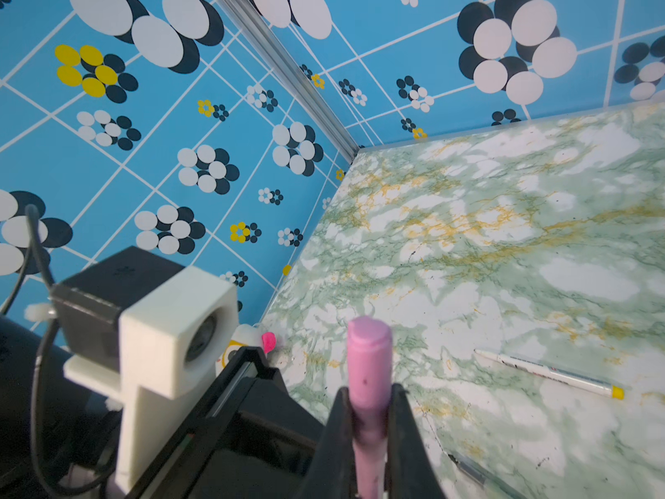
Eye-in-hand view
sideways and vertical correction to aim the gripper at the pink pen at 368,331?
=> right 0.003 m and up 0.031 m
